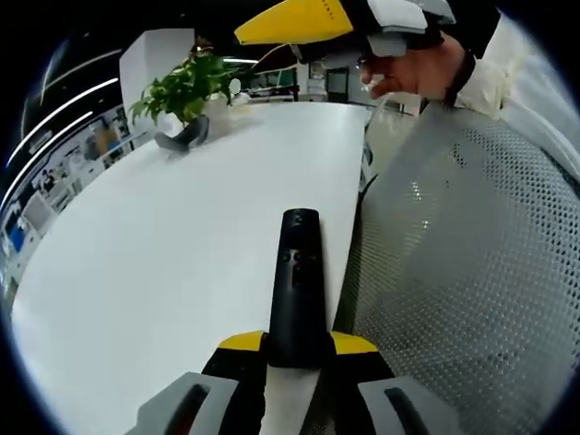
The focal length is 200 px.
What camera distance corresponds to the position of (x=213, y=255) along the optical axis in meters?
0.19

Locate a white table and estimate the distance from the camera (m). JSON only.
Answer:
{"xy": [179, 238], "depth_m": 0.213}

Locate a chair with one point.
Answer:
[455,275]

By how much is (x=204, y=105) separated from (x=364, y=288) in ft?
2.10

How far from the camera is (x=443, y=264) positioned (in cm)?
9.3

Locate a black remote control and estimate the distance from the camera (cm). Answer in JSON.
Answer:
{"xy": [297, 284], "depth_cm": 12.9}

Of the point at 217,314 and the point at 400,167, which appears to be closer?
the point at 217,314

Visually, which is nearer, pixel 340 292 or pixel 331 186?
pixel 340 292

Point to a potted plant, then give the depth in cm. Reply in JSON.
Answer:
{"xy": [183, 90], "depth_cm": 43.6}

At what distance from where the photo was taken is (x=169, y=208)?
26.6 cm

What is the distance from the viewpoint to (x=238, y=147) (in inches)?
17.39

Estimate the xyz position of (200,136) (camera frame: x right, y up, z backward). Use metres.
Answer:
(-0.272, 0.248, -0.513)

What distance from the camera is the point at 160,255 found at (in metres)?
0.19

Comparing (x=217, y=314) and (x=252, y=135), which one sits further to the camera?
(x=252, y=135)

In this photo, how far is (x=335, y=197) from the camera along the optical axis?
256 millimetres

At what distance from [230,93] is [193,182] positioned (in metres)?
0.47

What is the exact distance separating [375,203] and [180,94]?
0.62 meters

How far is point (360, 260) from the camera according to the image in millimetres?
176

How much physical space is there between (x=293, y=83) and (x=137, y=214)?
1808 mm

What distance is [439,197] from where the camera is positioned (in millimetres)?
116

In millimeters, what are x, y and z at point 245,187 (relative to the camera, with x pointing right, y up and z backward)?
(-67, 46, -289)
